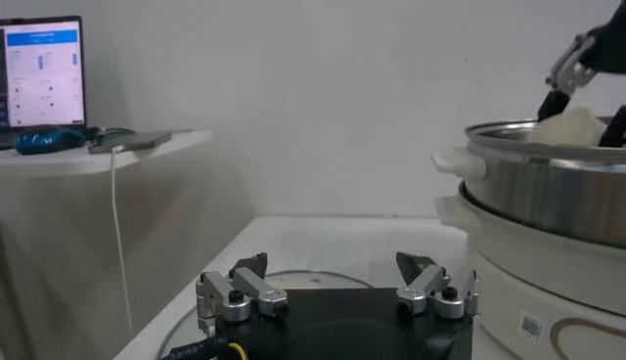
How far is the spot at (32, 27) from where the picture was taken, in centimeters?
About 67.0 cm from the camera.
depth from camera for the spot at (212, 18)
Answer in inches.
The camera is 26.7 in from the spot at (212, 18).
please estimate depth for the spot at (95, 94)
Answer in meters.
It's roughly 0.769 m from the lens.
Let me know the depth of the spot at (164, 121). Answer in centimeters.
75.8 cm from the camera.
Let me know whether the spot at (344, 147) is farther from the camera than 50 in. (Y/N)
N.
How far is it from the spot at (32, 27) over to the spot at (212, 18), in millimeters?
~377 mm
